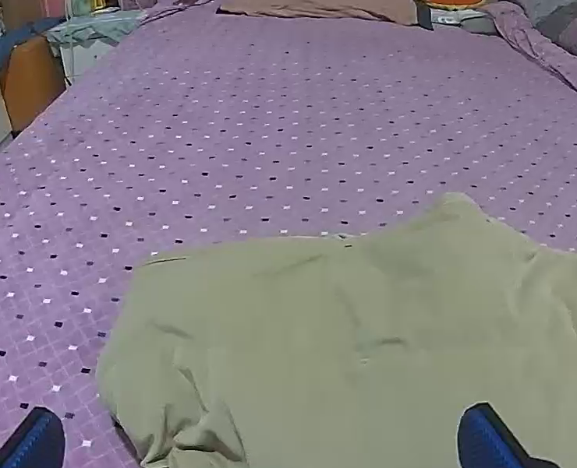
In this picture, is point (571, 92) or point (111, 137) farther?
point (571, 92)

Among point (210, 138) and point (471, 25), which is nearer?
point (210, 138)

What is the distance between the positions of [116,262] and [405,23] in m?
1.410

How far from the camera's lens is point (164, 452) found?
0.959 ft

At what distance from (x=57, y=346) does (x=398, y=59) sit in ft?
3.809

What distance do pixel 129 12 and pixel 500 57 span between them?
1.527 m

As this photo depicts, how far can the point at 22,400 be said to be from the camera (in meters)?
0.389

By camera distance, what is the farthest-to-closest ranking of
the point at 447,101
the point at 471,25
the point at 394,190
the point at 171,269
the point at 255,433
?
the point at 471,25, the point at 447,101, the point at 394,190, the point at 171,269, the point at 255,433

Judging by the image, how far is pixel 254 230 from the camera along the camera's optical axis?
612mm

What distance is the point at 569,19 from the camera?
130.0 centimetres

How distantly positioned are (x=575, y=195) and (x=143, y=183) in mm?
720

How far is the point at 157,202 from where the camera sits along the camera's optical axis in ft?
2.164

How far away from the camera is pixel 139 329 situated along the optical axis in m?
0.359

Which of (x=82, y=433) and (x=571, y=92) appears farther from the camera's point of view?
(x=571, y=92)

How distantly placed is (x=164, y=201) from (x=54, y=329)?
25.9cm

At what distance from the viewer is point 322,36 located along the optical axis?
56.60 inches

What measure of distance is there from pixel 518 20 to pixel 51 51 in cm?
185.4

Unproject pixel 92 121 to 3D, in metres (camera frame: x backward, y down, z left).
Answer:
(-0.899, -0.236, 0.390)

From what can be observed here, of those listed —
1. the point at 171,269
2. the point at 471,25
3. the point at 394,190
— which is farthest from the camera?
the point at 471,25

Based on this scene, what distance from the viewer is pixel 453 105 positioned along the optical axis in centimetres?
101.6

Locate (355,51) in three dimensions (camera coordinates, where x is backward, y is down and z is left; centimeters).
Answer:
(-132.0, -53.3, -19.9)

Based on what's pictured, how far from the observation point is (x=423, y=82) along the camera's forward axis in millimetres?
1124

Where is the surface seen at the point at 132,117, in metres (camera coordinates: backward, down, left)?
(-0.903, -0.238, 0.306)
